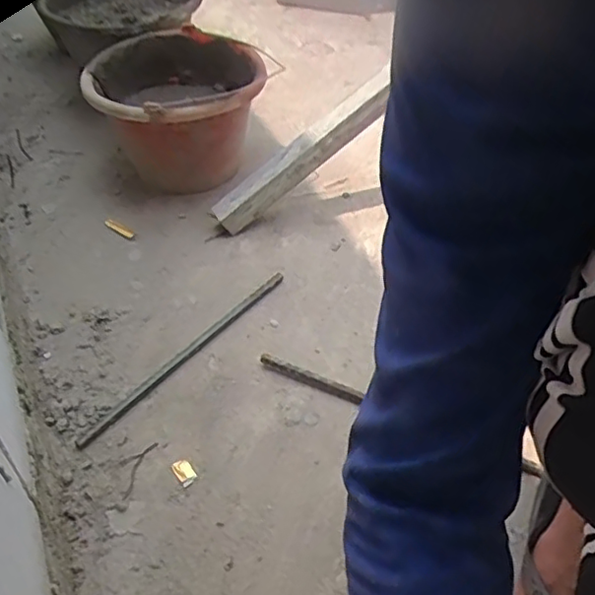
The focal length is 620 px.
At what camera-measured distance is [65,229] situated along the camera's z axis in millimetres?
825

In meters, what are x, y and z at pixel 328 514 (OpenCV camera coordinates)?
(0.029, 0.200, 0.570)

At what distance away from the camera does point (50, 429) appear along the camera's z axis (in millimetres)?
623

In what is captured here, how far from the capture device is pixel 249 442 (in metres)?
0.623

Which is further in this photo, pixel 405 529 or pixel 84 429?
pixel 84 429

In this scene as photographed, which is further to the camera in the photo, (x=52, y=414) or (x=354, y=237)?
(x=354, y=237)

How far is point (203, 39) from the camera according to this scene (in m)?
0.933

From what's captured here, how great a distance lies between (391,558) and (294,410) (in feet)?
1.075

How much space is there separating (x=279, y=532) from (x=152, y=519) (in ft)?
0.382

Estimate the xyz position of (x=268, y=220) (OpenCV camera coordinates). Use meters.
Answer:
(-0.040, -0.106, 0.855)

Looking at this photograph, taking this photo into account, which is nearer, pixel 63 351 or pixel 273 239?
pixel 63 351

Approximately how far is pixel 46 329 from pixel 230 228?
26.4 centimetres

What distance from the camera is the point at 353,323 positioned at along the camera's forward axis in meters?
0.727

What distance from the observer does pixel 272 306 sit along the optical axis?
0.751 metres

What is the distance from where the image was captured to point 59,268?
804 mm

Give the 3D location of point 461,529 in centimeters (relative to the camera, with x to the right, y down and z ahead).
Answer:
(8.2, 11.7, 31.2)

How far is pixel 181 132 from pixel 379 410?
0.591 meters

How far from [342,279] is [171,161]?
280 mm

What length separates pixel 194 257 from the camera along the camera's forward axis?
0.804 metres

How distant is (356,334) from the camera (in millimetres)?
717

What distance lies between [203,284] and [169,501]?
28.7 cm

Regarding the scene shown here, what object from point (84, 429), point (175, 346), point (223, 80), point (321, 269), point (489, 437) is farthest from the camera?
point (223, 80)

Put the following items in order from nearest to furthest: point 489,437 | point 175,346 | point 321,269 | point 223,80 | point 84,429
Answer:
point 489,437 → point 84,429 → point 175,346 → point 321,269 → point 223,80
